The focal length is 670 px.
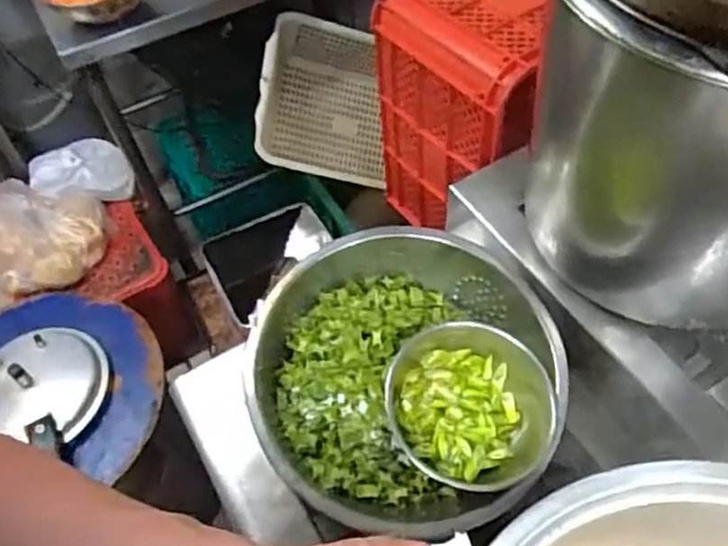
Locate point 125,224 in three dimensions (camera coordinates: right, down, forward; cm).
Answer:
(-57.9, -11.8, 162.5)

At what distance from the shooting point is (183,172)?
1.870 meters

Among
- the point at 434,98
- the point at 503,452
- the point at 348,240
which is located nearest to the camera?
the point at 503,452

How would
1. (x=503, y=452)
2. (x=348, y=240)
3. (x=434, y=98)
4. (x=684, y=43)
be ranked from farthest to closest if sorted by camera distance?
(x=434, y=98) > (x=348, y=240) > (x=503, y=452) > (x=684, y=43)

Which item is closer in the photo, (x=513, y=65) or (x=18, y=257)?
(x=513, y=65)

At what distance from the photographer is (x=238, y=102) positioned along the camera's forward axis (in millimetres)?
1758

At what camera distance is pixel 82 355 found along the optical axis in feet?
4.078

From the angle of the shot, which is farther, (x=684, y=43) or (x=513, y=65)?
(x=513, y=65)

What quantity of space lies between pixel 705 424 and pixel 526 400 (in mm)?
183

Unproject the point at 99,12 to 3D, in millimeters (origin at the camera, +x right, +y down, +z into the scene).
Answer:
(-466, -459, 1178)

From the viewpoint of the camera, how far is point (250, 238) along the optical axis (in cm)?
137.9

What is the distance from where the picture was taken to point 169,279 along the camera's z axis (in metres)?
1.584

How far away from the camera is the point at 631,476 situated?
1.787 feet

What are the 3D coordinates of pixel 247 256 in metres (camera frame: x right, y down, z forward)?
(-0.240, -0.035, 1.387)

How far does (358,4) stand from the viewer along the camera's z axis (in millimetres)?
1386

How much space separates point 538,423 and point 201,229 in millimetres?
1194

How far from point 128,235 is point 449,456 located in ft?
3.795

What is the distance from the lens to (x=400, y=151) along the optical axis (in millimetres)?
1222

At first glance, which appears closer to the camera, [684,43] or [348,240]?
[684,43]

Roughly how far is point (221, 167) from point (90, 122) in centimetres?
37.2

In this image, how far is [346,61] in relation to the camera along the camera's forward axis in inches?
58.25

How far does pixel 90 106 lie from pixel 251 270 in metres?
0.802

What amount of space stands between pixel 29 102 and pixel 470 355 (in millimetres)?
1640
